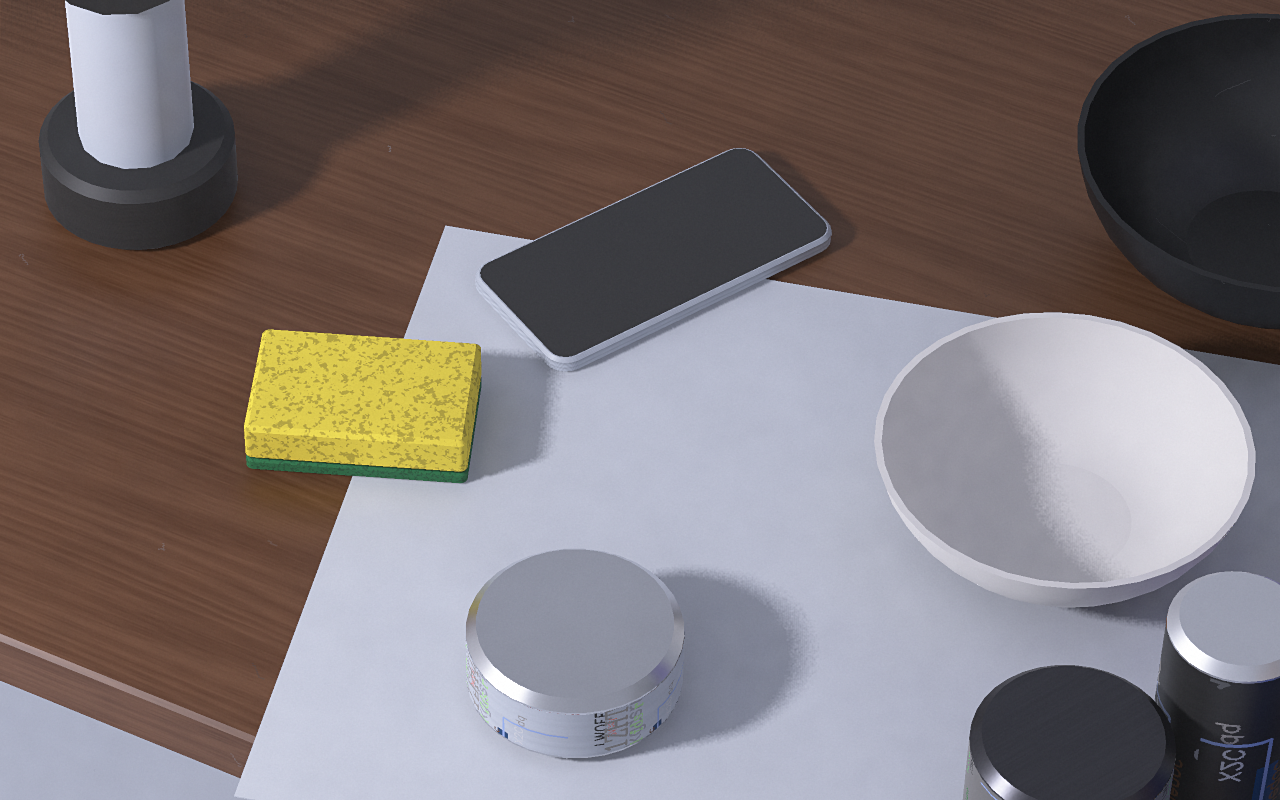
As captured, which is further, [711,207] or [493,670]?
[711,207]

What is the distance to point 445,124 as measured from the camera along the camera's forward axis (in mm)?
2003

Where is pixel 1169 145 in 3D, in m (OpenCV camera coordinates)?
(0.231, -0.111, 1.973)

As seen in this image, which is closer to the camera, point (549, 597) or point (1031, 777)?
point (1031, 777)

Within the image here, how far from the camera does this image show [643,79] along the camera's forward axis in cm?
202.6

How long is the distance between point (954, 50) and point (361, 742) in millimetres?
480

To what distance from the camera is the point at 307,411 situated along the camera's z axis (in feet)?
6.05

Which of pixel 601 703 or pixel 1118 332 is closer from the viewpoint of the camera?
pixel 601 703

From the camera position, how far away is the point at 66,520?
1.83 meters

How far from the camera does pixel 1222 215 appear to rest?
6.442 ft

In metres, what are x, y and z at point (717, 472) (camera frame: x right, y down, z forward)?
(0.032, 0.030, 1.857)

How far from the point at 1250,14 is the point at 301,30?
0.43 m

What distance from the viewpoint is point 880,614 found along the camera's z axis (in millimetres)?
1804

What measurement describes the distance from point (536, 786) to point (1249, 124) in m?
0.48

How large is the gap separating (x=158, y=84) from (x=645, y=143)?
0.23m

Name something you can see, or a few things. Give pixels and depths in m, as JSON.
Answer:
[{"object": "phone", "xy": [652, 259], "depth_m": 1.932}, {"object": "bowl", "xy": [1064, 457], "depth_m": 1.860}]

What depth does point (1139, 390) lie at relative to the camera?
1858 mm

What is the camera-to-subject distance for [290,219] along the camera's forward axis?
1959 millimetres
